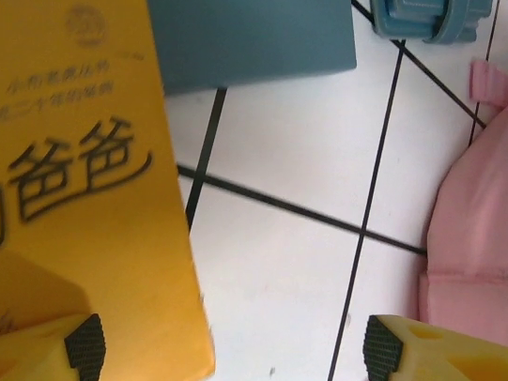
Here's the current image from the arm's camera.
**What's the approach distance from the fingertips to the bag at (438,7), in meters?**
0.139

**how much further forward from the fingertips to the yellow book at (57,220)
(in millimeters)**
7

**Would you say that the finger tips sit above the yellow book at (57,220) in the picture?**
no

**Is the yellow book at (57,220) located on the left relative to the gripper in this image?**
yes

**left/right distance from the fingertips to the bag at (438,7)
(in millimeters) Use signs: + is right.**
+103

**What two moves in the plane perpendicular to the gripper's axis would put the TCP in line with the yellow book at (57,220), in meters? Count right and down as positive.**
-0.042, -0.028

